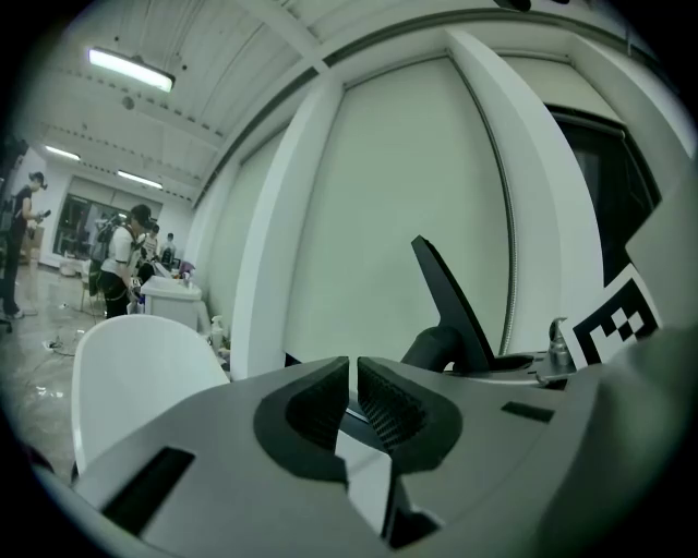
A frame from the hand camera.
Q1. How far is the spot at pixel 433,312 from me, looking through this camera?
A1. About 425 mm.

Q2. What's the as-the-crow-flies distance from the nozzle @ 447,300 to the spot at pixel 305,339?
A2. About 644 mm.

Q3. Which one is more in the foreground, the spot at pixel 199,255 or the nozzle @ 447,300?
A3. The nozzle @ 447,300.

